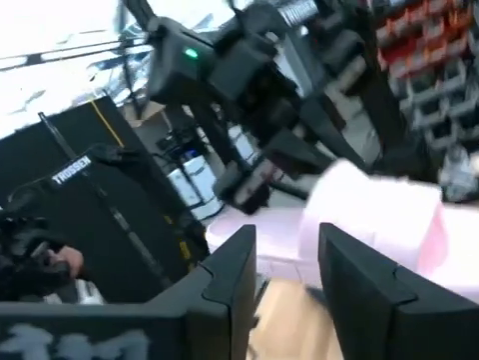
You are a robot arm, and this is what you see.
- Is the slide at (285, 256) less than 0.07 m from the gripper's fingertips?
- no
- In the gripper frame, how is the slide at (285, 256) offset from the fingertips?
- 0.012 m right / 0.076 m down / 0.103 m forward
